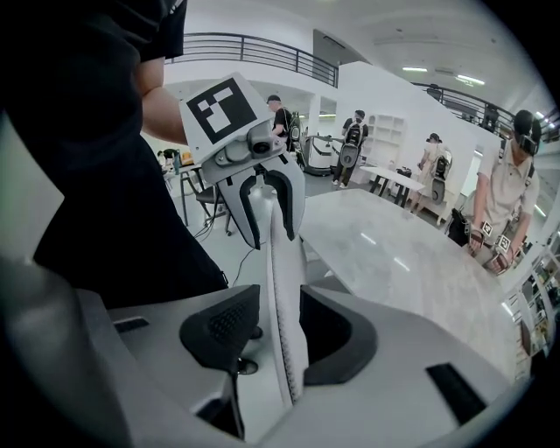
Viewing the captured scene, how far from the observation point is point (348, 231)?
16.85 inches

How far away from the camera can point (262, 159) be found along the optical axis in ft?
0.501

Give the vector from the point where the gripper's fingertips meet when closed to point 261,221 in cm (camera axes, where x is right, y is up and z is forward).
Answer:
(-22.9, 6.8, 162.0)

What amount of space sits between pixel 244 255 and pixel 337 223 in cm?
105.2

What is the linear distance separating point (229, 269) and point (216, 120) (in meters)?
1.245

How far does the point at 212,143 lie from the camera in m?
0.112

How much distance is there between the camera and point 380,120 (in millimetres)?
2397

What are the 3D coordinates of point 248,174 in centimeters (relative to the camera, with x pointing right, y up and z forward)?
(-3.7, 5.9, 15.4)

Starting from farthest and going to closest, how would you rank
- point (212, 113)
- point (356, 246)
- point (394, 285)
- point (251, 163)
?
1. point (356, 246)
2. point (394, 285)
3. point (251, 163)
4. point (212, 113)

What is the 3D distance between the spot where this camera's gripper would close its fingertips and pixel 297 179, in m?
0.127

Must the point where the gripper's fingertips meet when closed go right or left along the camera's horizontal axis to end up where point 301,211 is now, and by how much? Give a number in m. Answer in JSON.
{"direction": "right", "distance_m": 0.036}

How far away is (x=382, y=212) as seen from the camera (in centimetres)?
55.8

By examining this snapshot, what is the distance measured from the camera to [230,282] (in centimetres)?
106.0

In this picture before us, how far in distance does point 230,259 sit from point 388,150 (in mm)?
4181

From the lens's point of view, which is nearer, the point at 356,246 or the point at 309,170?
the point at 356,246

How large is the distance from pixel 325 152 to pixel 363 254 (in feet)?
11.962

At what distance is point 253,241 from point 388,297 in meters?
0.326

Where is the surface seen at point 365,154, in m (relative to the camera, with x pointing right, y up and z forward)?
(2.396, 1.909, 3.078)

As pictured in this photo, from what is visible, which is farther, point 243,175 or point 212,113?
point 243,175

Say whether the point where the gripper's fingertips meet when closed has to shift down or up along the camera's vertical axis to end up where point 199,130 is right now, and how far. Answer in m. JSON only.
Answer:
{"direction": "up", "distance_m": 0.143}

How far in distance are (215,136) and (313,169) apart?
368.5 cm

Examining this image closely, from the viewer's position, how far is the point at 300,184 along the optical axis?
16.6 centimetres

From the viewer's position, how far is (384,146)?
262.1 cm

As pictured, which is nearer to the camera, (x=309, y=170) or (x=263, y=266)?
(x=263, y=266)

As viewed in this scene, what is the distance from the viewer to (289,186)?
0.166 m

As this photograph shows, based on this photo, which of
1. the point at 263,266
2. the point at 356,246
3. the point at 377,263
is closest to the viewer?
the point at 377,263

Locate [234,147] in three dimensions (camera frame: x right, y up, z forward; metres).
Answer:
(-0.051, 0.085, 0.134)
